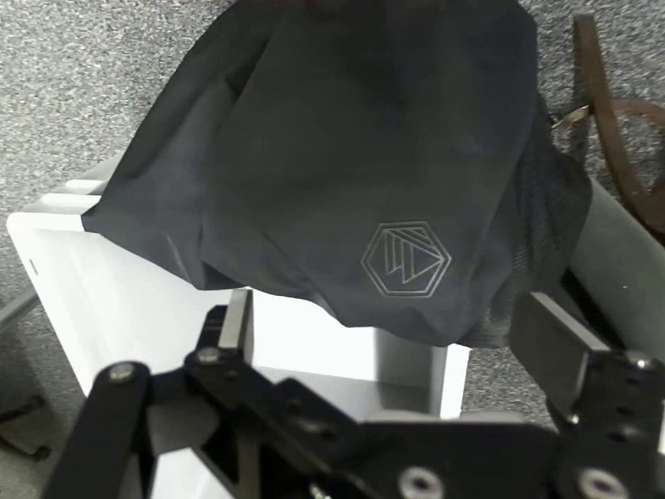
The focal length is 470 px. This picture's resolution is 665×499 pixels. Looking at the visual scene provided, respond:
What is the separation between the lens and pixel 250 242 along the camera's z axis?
0.34 metres

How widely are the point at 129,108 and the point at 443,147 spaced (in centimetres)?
102.5

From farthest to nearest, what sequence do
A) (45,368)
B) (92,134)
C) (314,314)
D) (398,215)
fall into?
(45,368) > (92,134) > (314,314) > (398,215)

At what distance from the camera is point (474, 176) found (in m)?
0.31

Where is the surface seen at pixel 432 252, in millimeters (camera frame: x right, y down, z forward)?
(63, 2, 309)

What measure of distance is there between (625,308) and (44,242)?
1.751ft

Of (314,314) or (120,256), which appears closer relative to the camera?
(120,256)

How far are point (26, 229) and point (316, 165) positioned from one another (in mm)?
273

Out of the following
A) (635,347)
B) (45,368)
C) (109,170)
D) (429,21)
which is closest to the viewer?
(429,21)

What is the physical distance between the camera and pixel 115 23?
102.6cm

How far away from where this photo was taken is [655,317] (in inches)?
16.84

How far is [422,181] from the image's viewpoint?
1.025 ft

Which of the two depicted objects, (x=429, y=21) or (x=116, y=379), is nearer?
(x=116, y=379)

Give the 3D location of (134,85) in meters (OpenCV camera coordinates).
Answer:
(-0.474, -0.392, 1.093)

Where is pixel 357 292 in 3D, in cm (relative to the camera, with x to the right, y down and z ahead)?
(1.7, 3.0, 32.9)

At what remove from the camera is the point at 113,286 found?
0.53 m

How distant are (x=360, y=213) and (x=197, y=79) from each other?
0.16 m

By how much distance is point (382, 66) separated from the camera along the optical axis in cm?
36.5

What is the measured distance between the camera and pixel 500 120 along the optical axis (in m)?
0.34

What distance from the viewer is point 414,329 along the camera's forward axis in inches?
13.36

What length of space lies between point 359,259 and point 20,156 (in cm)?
133.1

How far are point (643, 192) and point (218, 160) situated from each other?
685 mm

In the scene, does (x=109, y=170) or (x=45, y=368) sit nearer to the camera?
(x=109, y=170)
